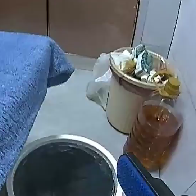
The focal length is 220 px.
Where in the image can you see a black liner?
(64, 186)

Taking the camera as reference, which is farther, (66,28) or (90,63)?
(90,63)

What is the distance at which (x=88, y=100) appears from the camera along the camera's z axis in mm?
1067

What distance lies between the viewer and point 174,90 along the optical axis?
63.8 centimetres

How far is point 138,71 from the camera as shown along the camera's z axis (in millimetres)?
832

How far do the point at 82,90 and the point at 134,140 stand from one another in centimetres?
45.6

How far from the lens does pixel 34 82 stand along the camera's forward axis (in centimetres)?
36.7

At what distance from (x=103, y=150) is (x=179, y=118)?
34.4 centimetres

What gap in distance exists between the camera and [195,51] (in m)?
0.681

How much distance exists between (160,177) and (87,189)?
1.201ft

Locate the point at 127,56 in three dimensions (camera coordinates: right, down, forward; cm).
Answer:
(11.9, -15.6, 85.7)

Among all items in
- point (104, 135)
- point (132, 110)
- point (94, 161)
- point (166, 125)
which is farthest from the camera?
point (104, 135)

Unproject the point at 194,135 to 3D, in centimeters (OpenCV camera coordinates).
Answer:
(29.9, 10.9, 61.6)

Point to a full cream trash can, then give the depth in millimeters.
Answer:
(132,85), 768 millimeters

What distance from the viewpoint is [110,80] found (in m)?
0.936

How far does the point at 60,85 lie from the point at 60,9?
1.272 ft

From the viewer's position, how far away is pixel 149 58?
2.864 feet

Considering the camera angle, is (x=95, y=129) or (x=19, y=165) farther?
(x=95, y=129)

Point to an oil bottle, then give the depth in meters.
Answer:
(154, 129), 0.685 meters

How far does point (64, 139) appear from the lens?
20.51 inches
